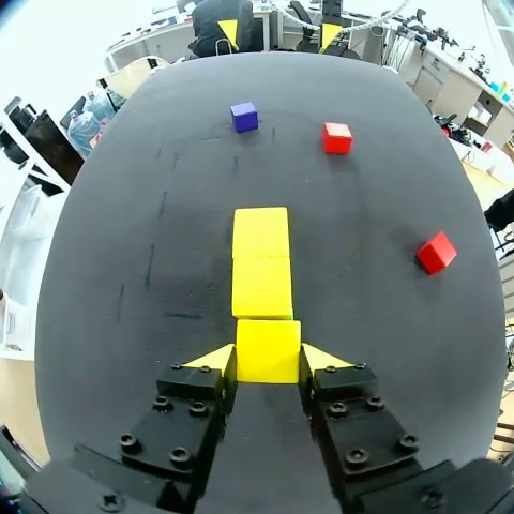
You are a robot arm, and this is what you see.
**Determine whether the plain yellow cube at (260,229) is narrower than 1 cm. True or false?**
false

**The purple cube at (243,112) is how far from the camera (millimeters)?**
248 mm

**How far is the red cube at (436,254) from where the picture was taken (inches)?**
7 in

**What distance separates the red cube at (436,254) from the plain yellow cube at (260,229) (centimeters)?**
18 cm

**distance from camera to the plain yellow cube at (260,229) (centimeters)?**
12 cm

